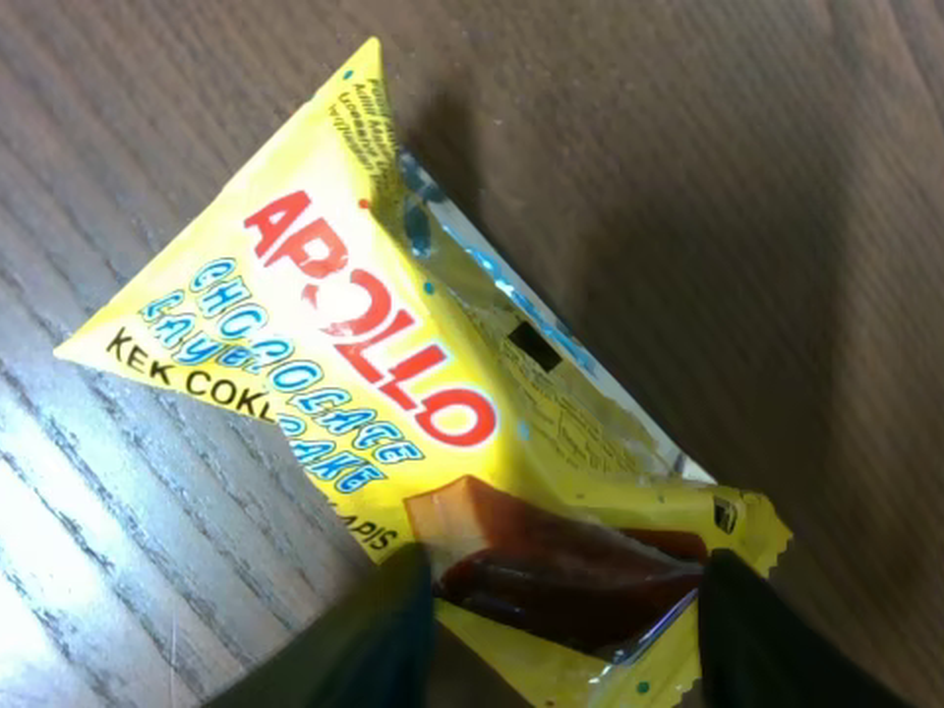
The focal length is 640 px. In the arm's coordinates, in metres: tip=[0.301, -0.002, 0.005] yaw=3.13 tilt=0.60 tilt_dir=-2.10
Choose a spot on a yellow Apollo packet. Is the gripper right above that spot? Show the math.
Yellow Apollo packet: pixel (327, 311)
Spot straight below the gripper: (554, 580)
Error right in the image ≈ -0.032 m
Error up in the image ≈ 0.037 m
Image right, in the arm's axes = (cos(yaw), sin(yaw)) = (cos(3.13), sin(3.13)) = (-1.000, 0.012)
Image up, in the arm's axes = (-sin(yaw), cos(yaw)) = (-0.012, -1.000)
Move = error right × image right + error up × image up = -0.032 × (-1.000, 0.012) + 0.037 × (-0.012, -1.000) = (0.032, -0.037) m
Target = tip + move = (0.301, -0.002) + (0.032, -0.037) = (0.333, -0.039) m
Distance to move = √(0.032² + (-0.037)²) = 0.049 m
Lined up (within 0.02 m)? 0.049 ≥ 0.02, so no
